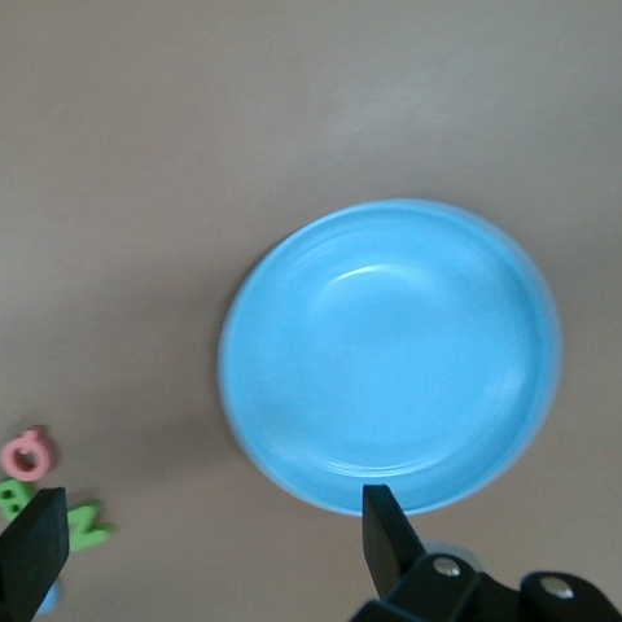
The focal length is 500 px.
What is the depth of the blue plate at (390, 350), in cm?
29.5
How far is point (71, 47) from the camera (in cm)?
29.6
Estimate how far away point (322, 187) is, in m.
0.31
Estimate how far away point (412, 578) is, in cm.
10.1
